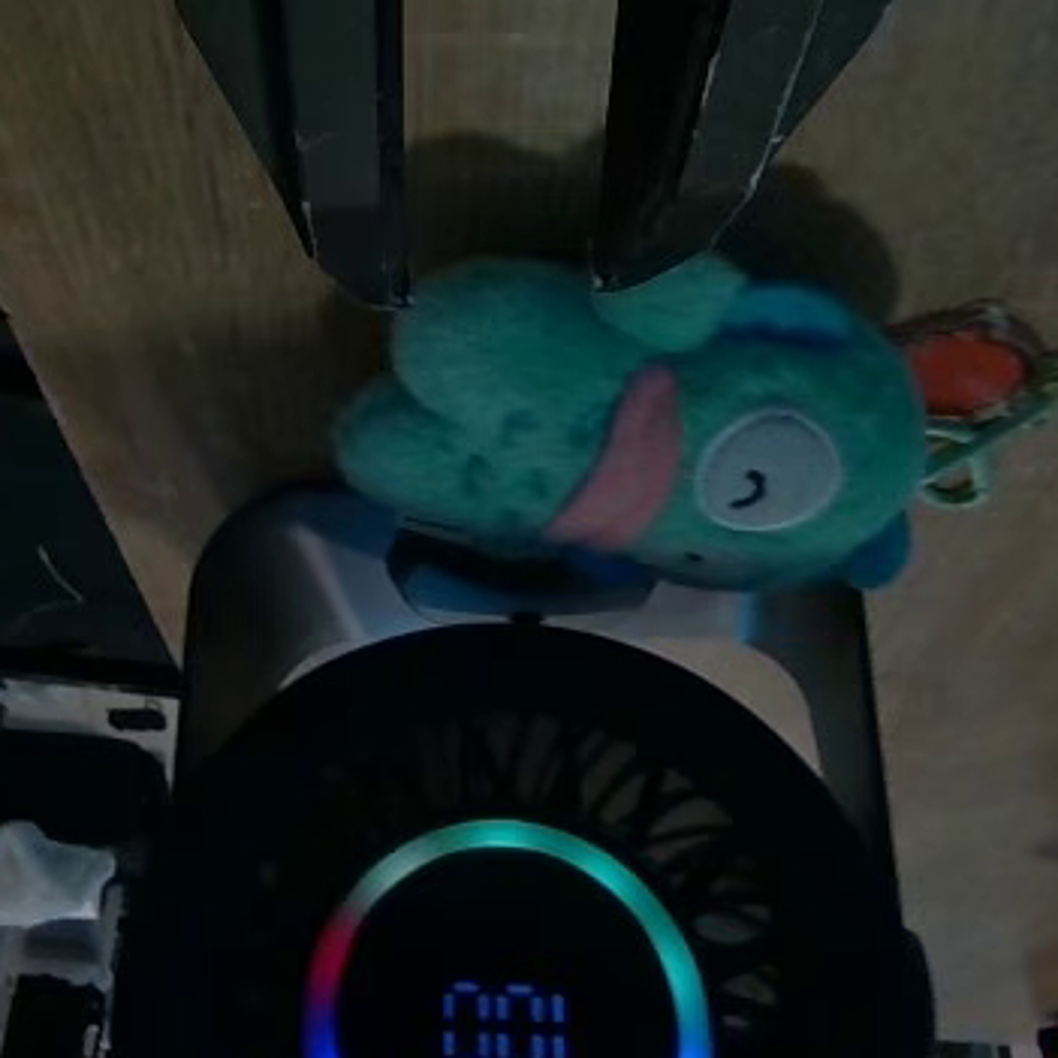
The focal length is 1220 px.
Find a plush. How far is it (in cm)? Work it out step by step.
Pixel: (712, 426)
Opposite edges: (394, 369), (924, 456)
Size in pixels = sqrt((924 - 394)**2 + (456 - 369)**2) = 537 px
True size ~ 9.0 cm
Distance from the camera = focal length * true size / size in pixels = 1220 * 9.0 / 537 = 20.4 cm
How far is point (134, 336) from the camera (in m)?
0.24
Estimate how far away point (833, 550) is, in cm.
21.6
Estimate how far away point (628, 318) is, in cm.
18.7
